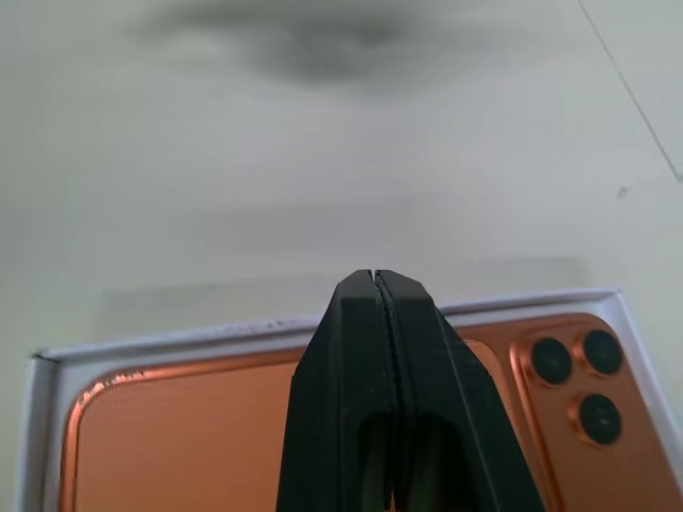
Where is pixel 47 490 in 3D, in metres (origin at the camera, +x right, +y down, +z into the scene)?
(-0.071, 0.058, 0.103)

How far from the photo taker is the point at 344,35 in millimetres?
197

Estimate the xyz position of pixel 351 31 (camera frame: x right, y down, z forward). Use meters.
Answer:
(0.007, -0.107, 0.199)

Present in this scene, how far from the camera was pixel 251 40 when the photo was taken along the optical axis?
186 mm

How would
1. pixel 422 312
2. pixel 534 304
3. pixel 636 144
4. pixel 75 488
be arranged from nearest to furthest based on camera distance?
pixel 422 312 → pixel 75 488 → pixel 534 304 → pixel 636 144

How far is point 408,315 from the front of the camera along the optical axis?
0.242ft

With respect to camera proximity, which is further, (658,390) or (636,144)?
(636,144)

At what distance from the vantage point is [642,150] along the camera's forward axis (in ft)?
0.690

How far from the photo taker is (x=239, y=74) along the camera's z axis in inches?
6.98

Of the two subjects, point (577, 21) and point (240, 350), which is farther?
point (577, 21)

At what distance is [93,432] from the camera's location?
0.106 metres

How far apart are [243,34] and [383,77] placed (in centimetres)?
6.5

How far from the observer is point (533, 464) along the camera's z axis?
12.4cm

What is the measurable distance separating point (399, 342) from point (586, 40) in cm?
25.1

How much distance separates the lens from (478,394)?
0.205ft

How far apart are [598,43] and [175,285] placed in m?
0.258

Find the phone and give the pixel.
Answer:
(267, 426)

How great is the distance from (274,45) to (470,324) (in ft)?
0.479
